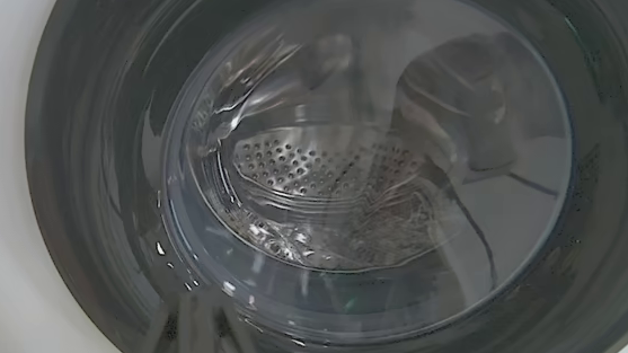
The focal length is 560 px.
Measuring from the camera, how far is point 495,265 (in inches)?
18.64

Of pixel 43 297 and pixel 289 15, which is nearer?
pixel 289 15

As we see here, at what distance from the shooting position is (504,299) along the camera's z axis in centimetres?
47.0

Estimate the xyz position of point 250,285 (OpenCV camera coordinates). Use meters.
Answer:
(-0.057, 0.098, 0.491)

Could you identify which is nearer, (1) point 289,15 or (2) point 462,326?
(1) point 289,15

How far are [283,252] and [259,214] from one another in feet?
0.142

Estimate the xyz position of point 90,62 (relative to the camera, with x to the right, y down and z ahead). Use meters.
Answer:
(-0.150, -0.079, 0.357)

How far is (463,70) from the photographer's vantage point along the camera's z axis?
1.351 ft

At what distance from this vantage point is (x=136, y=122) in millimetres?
392

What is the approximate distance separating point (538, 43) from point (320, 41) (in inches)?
5.33

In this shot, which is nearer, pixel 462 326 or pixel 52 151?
pixel 52 151

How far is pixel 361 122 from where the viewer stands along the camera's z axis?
17.59 inches

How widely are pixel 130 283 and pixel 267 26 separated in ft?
0.775

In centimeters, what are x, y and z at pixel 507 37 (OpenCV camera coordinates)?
(11.8, -8.6, 38.2)

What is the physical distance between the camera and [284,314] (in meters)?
0.496

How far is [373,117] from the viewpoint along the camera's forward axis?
1.457ft

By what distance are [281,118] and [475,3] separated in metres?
0.155

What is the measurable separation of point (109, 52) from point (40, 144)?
3.65 inches

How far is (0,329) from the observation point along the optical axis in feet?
1.685

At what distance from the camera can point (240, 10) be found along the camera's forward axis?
1.205 ft

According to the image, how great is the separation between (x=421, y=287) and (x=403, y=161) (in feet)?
0.386
